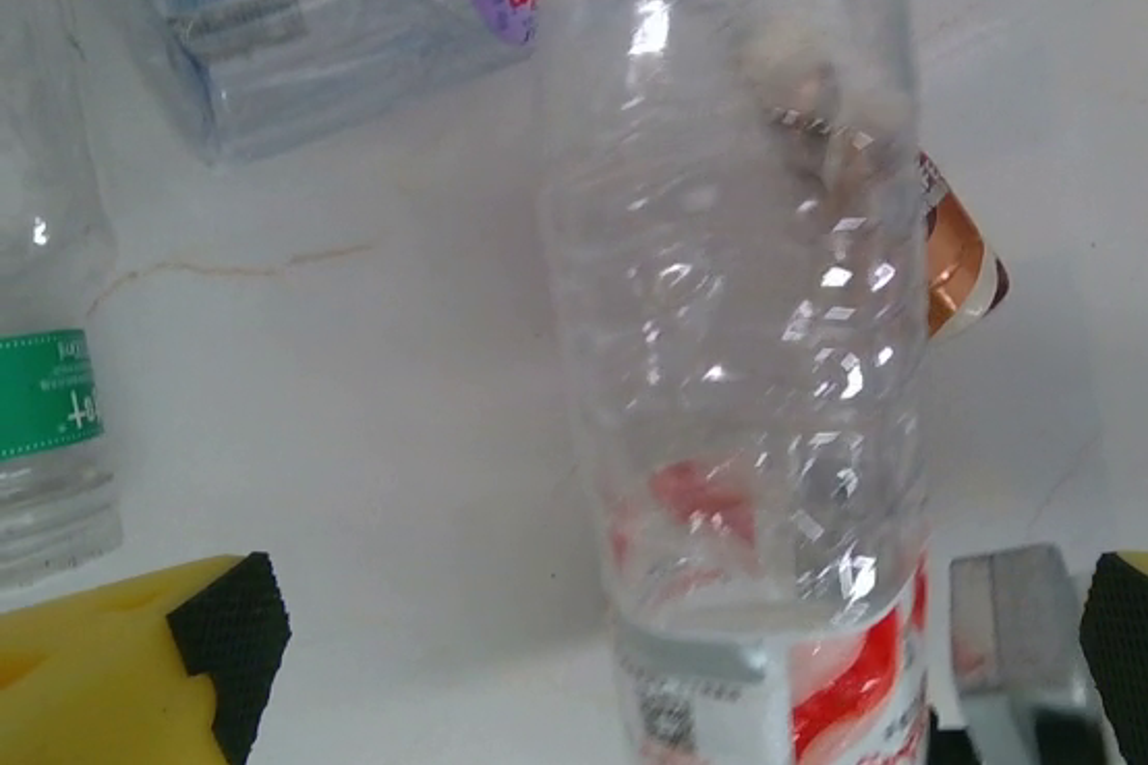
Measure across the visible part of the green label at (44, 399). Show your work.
True size ≈ 2.7 cm
Edges: (35, 333), (52, 448)
Size in the image = √((52 - 35)² + (448 - 333)²) = 116 px
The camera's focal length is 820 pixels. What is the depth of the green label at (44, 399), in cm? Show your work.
Depth = focal length × true size / size in the image = 820 × 2.7 / 116 = 19.1 cm
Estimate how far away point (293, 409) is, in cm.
25.2
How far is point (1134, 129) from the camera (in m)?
0.61
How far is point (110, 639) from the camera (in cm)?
7.1
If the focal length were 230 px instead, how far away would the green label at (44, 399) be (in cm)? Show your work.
Depth = focal length × true size / size in the image = 230 × 2.7 / 116 = 5.4 cm
